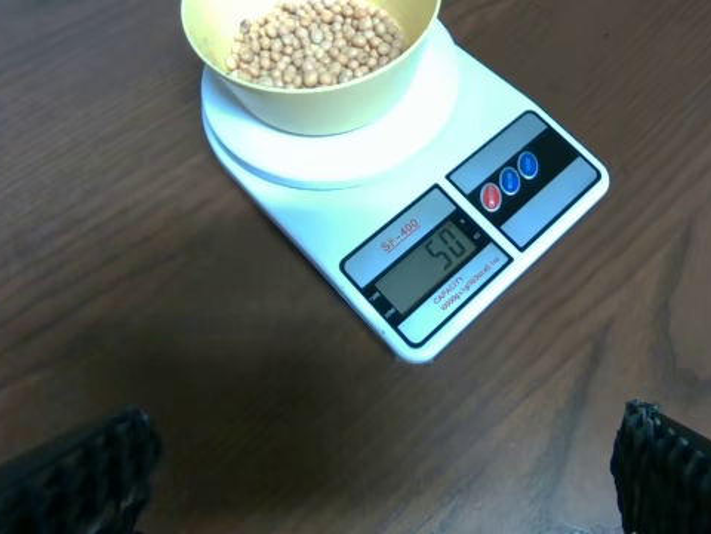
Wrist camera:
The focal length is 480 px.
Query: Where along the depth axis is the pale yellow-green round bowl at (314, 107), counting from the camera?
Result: 0.211 metres.
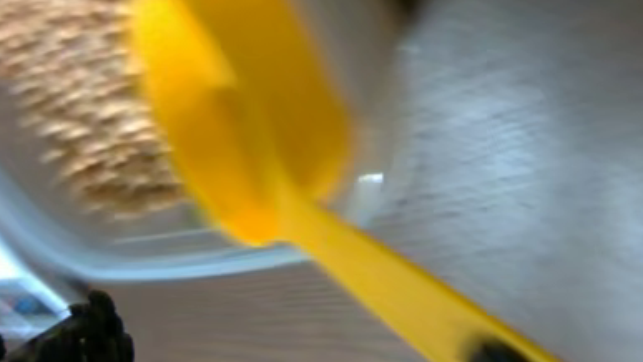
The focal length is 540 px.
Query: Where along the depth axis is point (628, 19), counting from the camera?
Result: 0.141 metres.
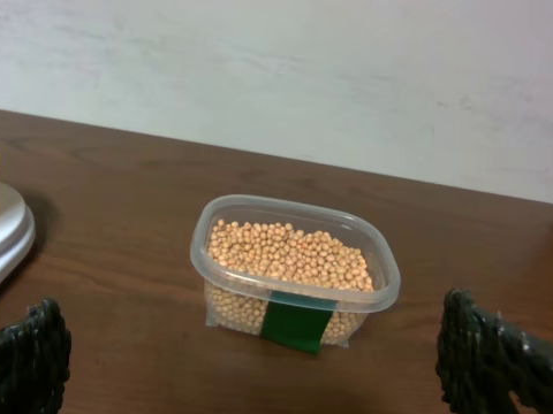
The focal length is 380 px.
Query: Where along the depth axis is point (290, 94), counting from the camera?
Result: 0.574 metres.
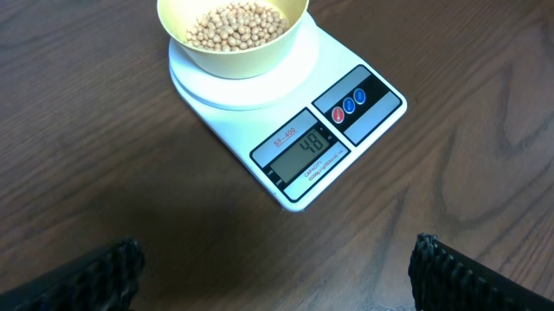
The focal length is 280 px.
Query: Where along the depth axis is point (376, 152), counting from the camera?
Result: 0.252 metres.
